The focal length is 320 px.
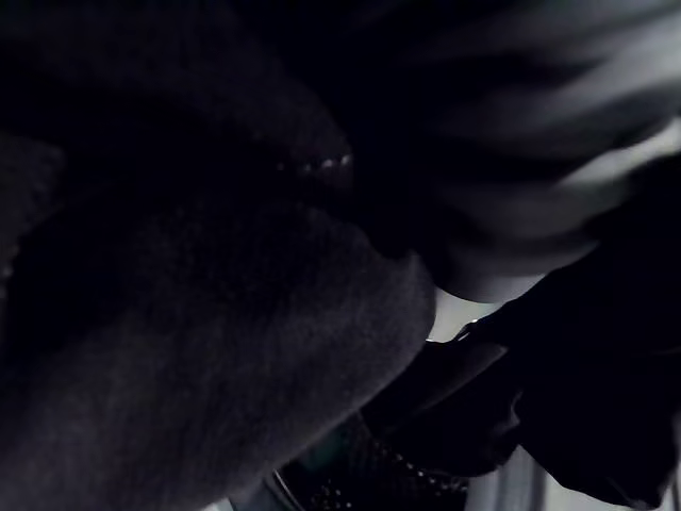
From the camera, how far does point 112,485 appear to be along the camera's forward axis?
0.060 m

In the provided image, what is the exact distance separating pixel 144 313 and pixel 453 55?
0.232 feet

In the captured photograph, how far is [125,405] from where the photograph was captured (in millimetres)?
64

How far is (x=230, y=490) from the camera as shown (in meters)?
0.061

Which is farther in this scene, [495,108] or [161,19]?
[495,108]

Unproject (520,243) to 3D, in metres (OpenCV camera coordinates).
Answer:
(0.034, -0.004, 0.063)

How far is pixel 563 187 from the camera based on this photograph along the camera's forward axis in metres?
0.063

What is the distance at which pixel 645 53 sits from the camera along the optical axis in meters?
0.060

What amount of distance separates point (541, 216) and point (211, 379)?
0.214 ft

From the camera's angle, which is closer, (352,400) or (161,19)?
(161,19)

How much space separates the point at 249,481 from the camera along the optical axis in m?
0.065

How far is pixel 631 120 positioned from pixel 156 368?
4.31 inches

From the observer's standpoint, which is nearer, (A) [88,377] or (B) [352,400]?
(A) [88,377]

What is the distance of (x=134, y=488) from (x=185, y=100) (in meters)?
0.072

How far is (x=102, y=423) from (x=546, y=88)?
112 millimetres

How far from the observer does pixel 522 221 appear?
6.2 centimetres

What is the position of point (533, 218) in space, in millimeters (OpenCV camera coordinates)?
(35, -9, 62)

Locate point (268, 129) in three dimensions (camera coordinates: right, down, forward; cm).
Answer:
(-1.7, -2.8, 6.7)

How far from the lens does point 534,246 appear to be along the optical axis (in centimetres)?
6.3

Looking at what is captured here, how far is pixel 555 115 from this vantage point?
0.072m

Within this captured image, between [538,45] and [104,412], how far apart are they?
10.9cm
